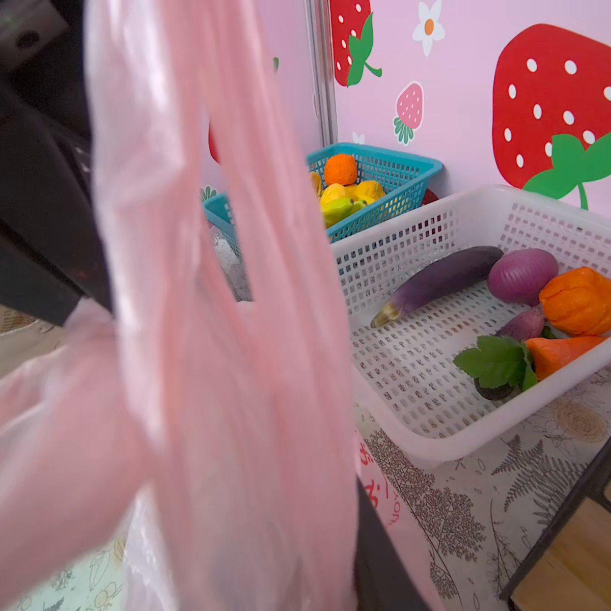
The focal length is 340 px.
(1) Panning which way, left or right, would be a mistake if you want the eggplant centred in the shot?
[A] right [B] left
Solution: B
(2) If the carrot shifted slightly right in the frame, would the horizontal distance between the carrot and the eggplant shrink?
[A] no [B] yes
Solution: A
(3) Which side of the gripper, right or left, faces away from the purple onion in the camera image?
[A] right [B] left
Solution: B
